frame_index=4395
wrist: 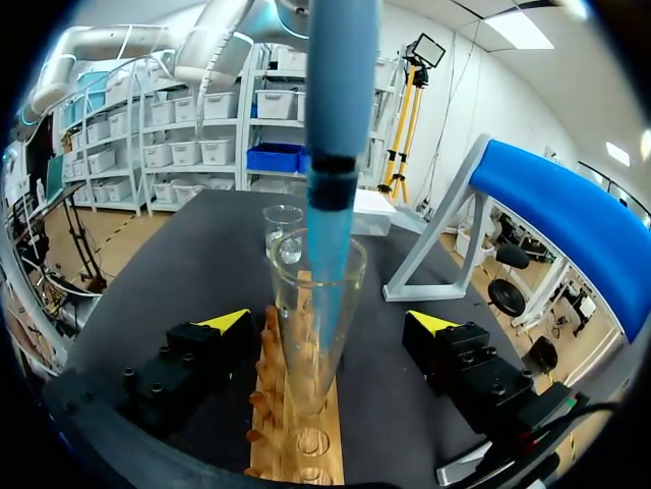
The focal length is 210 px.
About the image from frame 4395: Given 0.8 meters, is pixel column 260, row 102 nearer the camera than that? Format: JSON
{"answer": false}
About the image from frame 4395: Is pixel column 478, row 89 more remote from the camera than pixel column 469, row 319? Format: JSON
{"answer": true}
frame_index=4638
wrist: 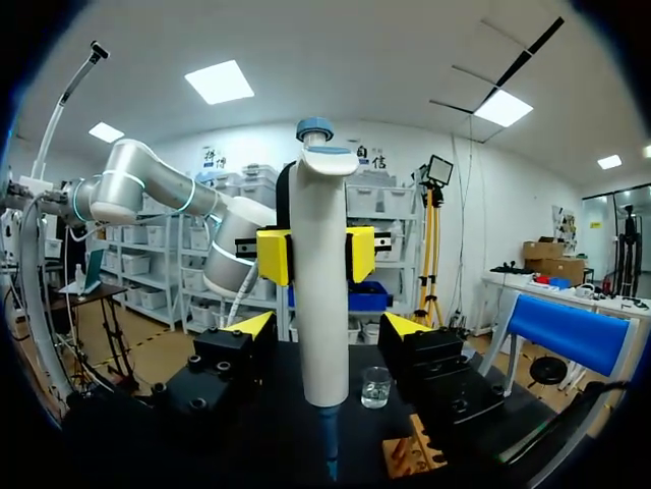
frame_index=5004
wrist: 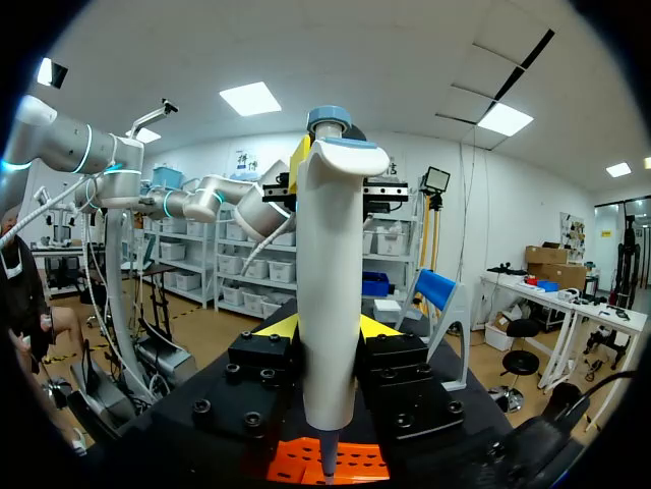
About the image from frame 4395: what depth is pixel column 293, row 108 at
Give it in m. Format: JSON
{"answer_m": 1.48}
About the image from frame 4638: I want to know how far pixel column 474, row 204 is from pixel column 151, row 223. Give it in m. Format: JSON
{"answer_m": 4.47}
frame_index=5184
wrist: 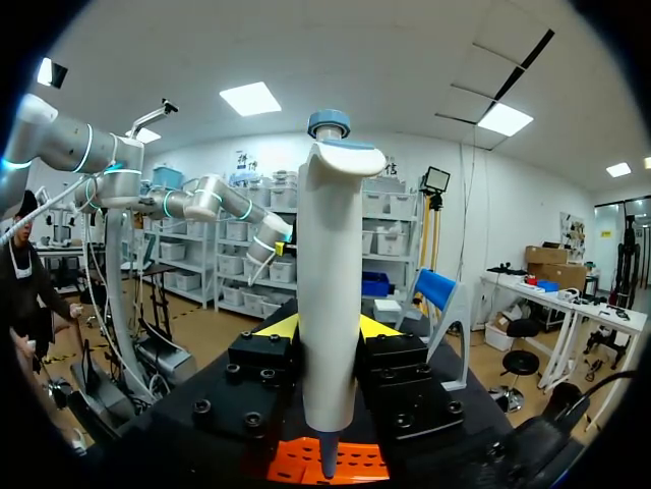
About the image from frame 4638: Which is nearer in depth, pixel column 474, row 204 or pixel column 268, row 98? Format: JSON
{"answer": "pixel column 268, row 98"}
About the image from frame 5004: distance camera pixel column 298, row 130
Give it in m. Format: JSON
{"answer_m": 2.86}
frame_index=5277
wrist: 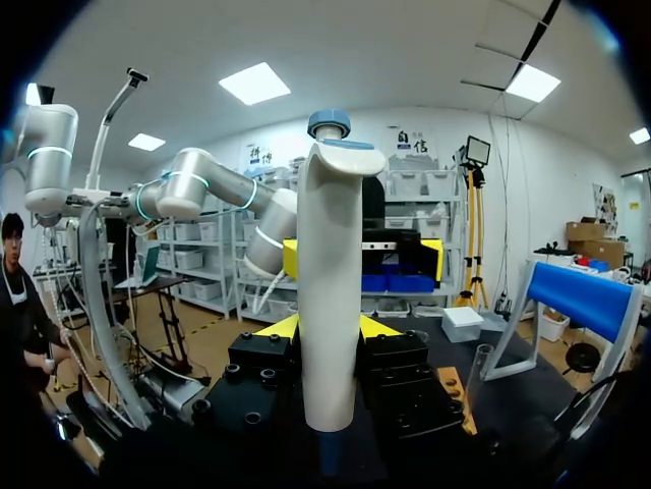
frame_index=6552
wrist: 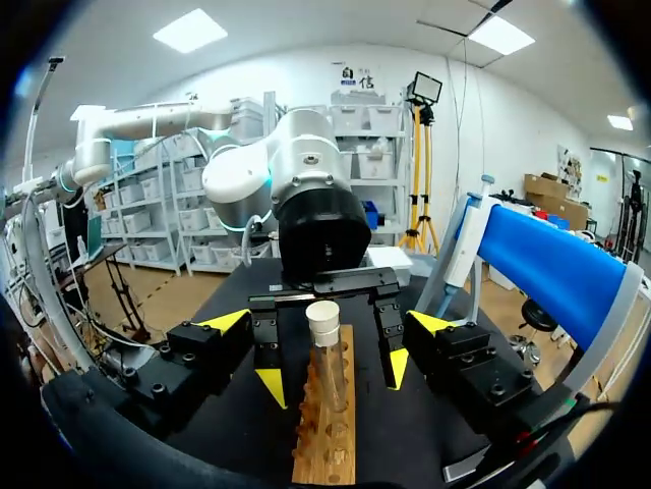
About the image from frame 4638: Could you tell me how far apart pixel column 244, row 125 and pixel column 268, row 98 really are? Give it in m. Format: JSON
{"answer_m": 0.68}
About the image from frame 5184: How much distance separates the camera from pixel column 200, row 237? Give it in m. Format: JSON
{"answer_m": 2.44}
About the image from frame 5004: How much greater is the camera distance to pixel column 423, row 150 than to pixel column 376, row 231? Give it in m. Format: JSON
{"answer_m": 0.50}
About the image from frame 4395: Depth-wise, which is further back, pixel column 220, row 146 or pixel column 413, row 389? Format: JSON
{"answer": "pixel column 220, row 146"}
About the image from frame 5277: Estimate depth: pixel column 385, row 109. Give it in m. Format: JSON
{"answer_m": 2.28}
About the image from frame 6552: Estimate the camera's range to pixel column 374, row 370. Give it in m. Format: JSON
{"answer_m": 0.30}
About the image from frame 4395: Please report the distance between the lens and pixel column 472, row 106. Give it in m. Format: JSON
{"answer_m": 1.84}
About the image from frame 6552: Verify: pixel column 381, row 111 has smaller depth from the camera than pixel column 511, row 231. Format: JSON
{"answer": false}
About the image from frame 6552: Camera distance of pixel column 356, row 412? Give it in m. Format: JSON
{"answer_m": 0.23}
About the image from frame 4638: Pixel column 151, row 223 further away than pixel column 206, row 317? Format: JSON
{"answer": true}
